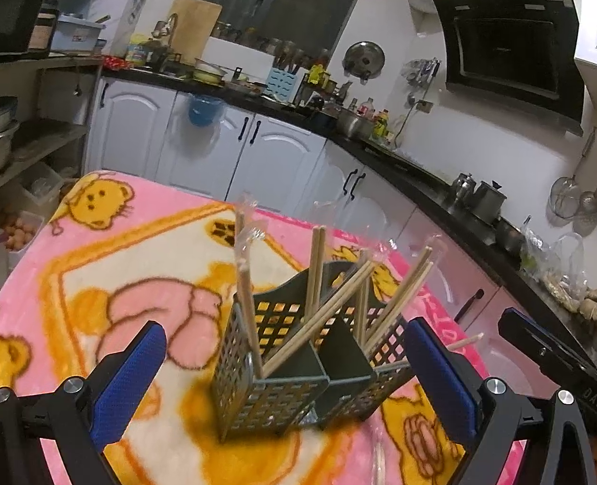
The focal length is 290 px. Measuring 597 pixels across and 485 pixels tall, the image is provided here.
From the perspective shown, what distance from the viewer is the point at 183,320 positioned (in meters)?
0.317

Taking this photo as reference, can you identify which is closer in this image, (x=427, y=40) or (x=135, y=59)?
(x=135, y=59)

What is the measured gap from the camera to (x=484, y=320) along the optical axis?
1.859ft

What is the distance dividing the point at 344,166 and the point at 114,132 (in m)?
1.162

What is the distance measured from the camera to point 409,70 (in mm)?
1753

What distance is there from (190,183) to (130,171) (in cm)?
34.4

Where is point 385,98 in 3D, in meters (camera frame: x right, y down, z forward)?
(0.667, -1.079, 1.961)

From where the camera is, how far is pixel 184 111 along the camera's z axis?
1.260 meters

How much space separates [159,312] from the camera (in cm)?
31.1

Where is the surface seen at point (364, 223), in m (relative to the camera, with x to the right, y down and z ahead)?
(0.251, -0.071, 1.101)

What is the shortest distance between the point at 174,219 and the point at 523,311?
2.368 ft

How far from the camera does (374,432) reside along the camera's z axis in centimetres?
28.0

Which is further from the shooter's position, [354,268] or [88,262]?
[88,262]

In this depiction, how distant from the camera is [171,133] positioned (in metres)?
1.301

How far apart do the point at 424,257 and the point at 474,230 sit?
21.42 inches

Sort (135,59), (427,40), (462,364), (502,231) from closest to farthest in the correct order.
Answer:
(462,364) < (502,231) < (135,59) < (427,40)

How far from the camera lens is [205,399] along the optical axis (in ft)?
0.806

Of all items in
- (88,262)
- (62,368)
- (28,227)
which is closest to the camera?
(62,368)

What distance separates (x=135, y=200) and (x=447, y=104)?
5.627 feet

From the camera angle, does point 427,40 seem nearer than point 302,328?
No

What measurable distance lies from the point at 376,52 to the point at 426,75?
40.1 cm

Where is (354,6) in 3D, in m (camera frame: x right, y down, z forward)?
(0.439, -1.698, 1.588)

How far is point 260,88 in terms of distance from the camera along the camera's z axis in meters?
1.582
